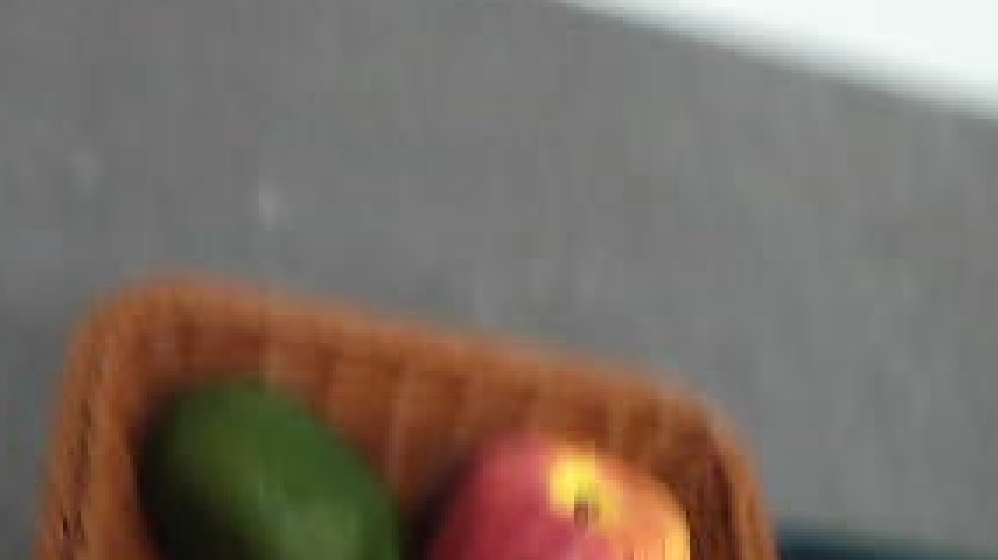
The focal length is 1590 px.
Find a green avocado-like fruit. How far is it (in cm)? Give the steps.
Pixel: (264, 502)
Edges: (148, 514), (397, 514)
Span in the image = 397 - 148 = 249 px
Physical span: about 6.5 cm
Distance from the camera = focal length * physical span / span in the image = 1590 * 6.5 / 249 = 41.5 cm
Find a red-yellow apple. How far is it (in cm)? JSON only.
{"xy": [562, 544], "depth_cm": 40.0}
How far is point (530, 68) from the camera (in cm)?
68.2
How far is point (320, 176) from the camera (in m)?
0.588
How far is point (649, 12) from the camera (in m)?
0.744
